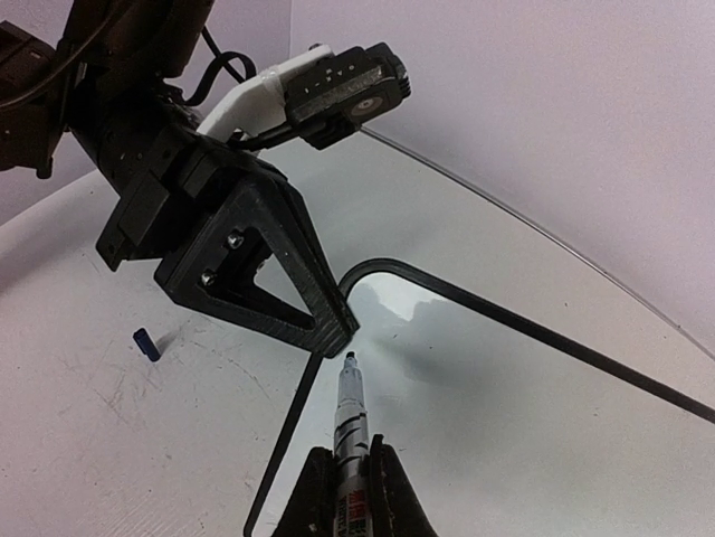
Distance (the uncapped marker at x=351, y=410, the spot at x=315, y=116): 11.2 cm
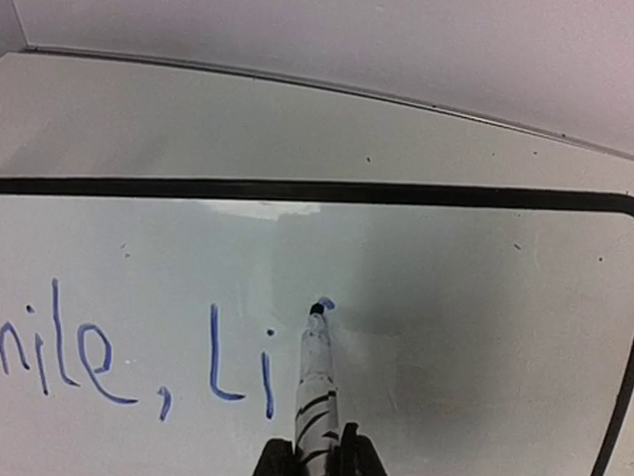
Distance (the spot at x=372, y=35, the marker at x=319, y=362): 46.4 cm
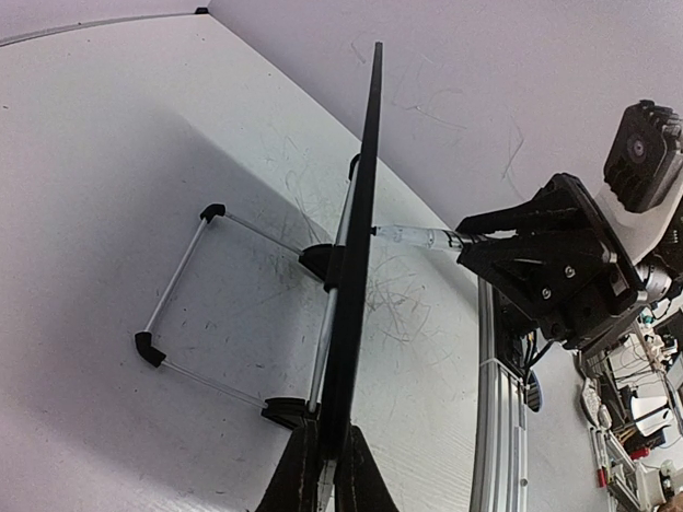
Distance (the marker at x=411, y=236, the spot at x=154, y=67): 41.7 cm
